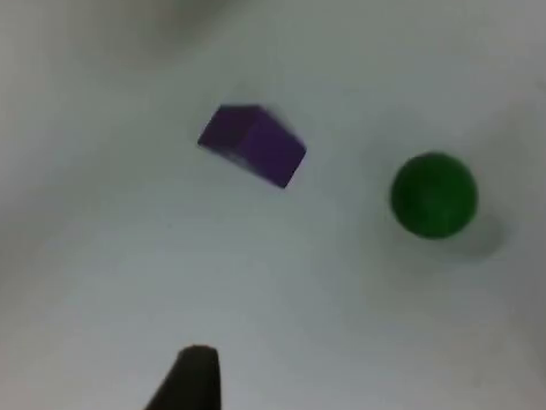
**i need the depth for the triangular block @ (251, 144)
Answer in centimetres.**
37.2

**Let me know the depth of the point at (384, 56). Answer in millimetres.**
418

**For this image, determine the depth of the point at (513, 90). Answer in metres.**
0.411

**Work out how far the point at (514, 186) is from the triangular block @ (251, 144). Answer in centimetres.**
14.7

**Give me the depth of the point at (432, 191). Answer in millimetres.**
352

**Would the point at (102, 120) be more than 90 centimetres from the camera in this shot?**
No

